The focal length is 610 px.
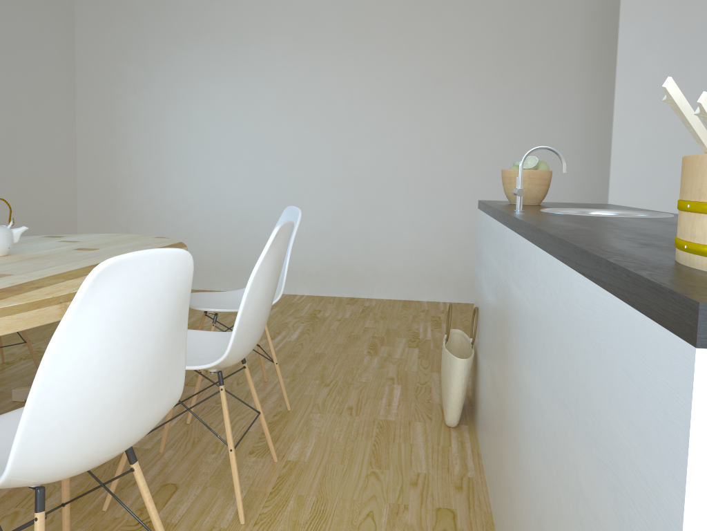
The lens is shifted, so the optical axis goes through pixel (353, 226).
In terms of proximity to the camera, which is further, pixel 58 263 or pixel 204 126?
pixel 204 126

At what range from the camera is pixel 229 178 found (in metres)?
5.34

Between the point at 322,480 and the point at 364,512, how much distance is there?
0.79 feet

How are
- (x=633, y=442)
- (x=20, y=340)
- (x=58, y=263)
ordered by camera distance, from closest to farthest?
(x=633, y=442)
(x=58, y=263)
(x=20, y=340)

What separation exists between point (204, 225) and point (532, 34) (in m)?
3.19

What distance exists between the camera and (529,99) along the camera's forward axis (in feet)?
16.3

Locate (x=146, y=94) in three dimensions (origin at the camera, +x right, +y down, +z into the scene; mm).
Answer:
(-1817, -1162, 5368)

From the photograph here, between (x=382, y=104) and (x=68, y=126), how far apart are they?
2.75 metres

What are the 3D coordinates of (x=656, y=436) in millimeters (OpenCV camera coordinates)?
(302, 208, 608)

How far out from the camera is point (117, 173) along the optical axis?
215 inches

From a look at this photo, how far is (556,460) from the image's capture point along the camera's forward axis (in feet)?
3.43

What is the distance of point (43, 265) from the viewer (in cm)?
203

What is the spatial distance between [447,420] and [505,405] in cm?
90

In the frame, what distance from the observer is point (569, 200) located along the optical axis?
5.00 meters

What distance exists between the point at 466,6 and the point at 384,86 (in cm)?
91

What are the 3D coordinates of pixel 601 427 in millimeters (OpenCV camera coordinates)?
(323, 262, 797)

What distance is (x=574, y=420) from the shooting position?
935 millimetres

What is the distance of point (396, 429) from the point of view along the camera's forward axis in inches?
100

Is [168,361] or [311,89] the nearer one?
[168,361]

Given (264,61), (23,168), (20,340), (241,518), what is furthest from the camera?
(264,61)

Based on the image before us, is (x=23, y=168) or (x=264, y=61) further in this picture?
(x=264, y=61)

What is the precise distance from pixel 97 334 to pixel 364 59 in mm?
4349

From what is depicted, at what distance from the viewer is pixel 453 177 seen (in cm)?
510
